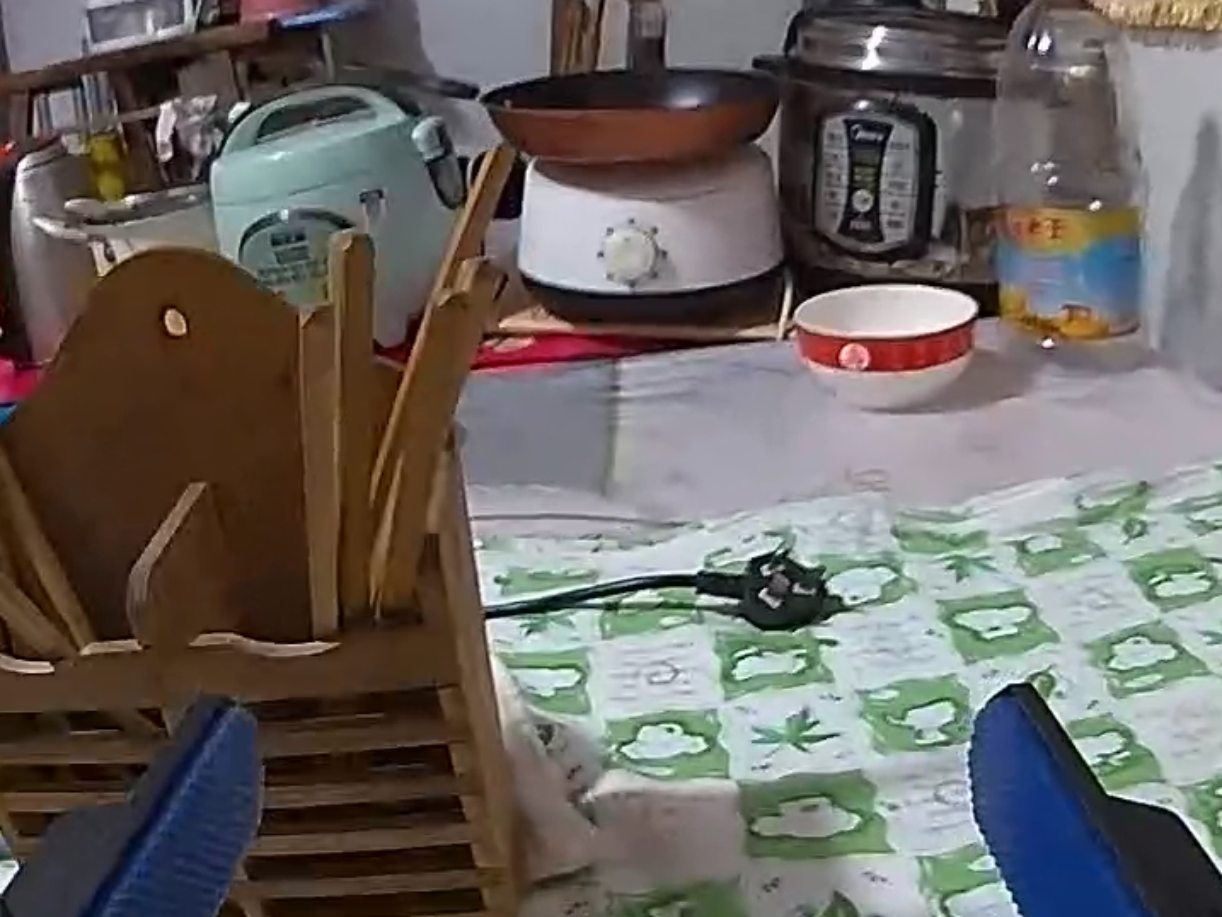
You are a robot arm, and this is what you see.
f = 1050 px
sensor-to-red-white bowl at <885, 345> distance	623 mm
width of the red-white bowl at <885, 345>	110 mm
